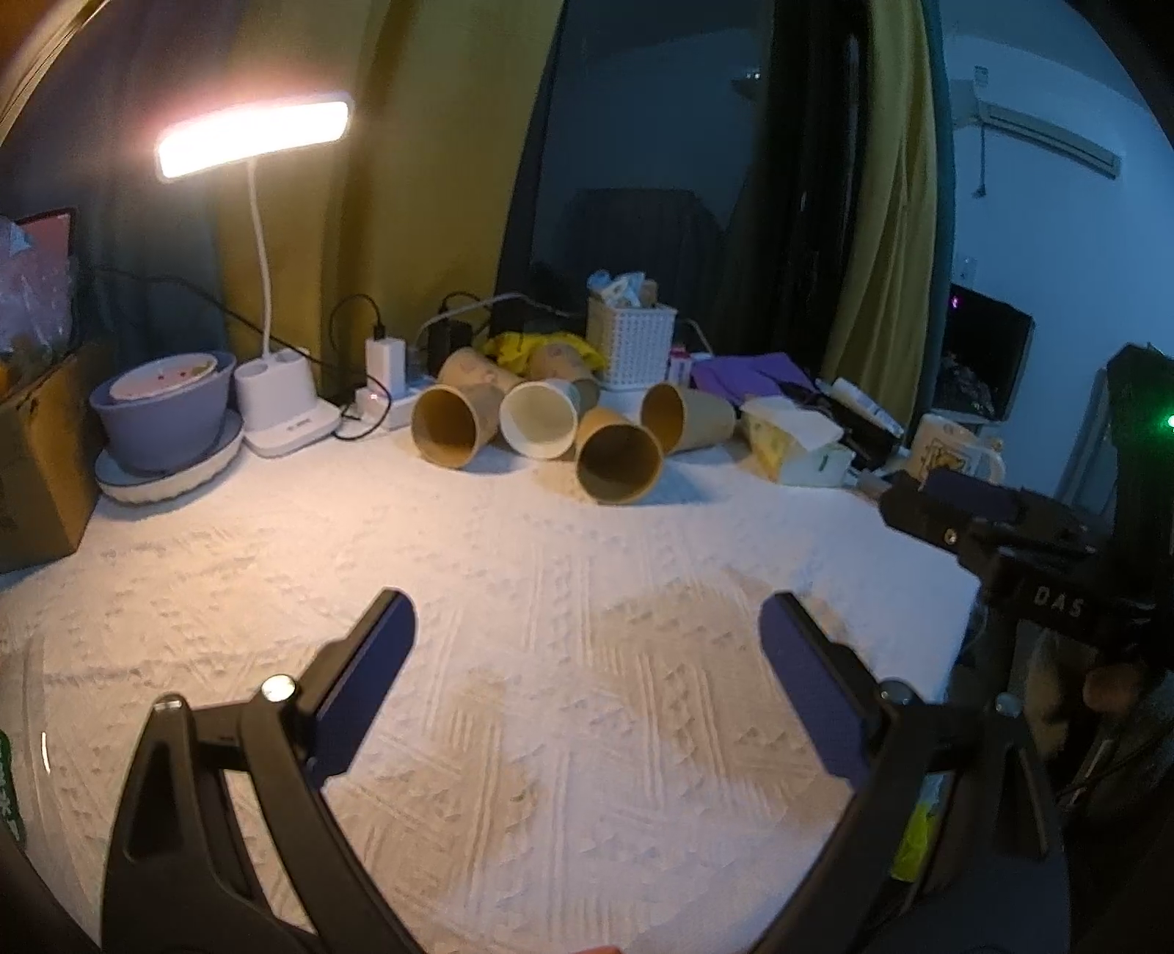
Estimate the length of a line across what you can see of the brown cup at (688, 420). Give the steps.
Physical size ≈ 6.1 cm
Edge pixels: (682, 388), (694, 448)
Size in the image = sqrt((694 - 682)^2 + (448 - 388)^2) = 61 px
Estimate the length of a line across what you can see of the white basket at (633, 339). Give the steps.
Physical size ≈ 11.2 cm
Edge pixels: (622, 389), (632, 308)
Size in the image = sqrt((632 - 622)^2 + (389 - 308)^2) = 82 px
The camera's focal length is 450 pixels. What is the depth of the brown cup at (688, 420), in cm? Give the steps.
Distance from the camera = focal length * physical size / size in the image = 450 * 6.1 / 61 = 45.0 cm
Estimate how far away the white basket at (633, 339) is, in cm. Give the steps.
Distance from the camera = focal length * physical size / size in the image = 450 * 11.2 / 82 = 61.5 cm
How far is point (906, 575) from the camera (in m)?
0.310
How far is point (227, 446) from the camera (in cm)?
30.7
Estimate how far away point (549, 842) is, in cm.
13.8
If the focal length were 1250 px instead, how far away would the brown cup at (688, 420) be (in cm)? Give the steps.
Distance from the camera = focal length * physical size / size in the image = 1250 * 6.1 / 61 = 125.0 cm
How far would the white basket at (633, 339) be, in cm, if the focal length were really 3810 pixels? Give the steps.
Distance from the camera = focal length * physical size / size in the image = 3810 * 11.2 / 82 = 520.4 cm
